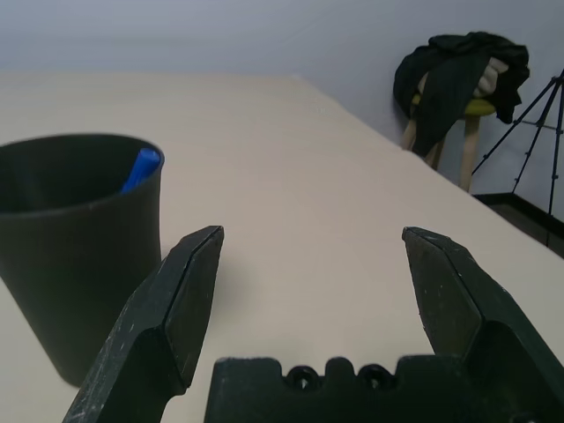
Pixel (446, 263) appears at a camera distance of 9.5 cm.
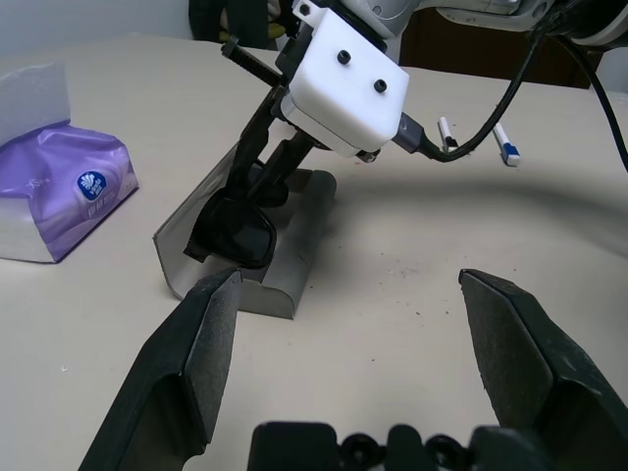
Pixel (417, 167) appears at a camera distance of 39.5 cm.
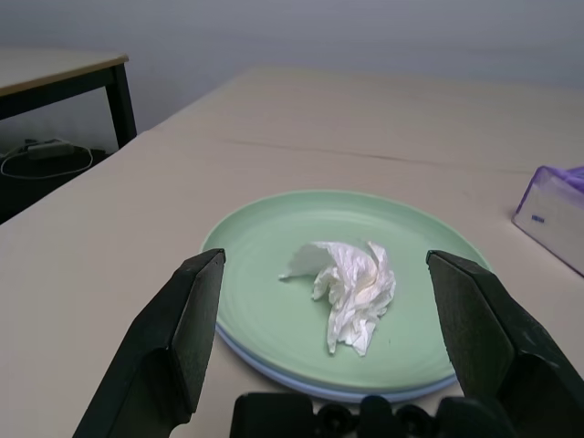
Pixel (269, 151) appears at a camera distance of 46.9 cm.
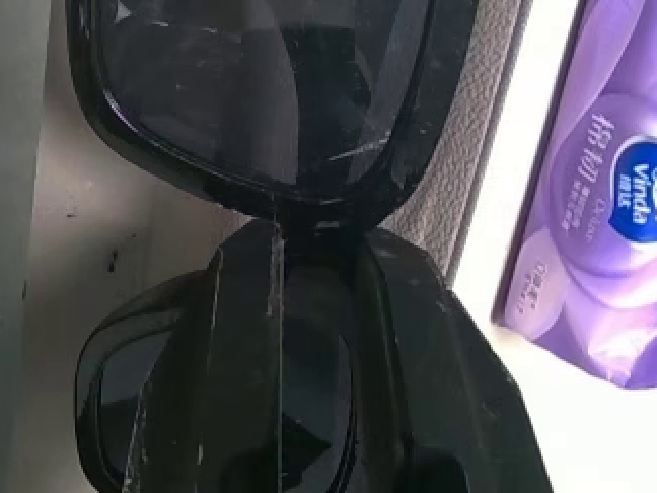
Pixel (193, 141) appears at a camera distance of 11.0 cm.
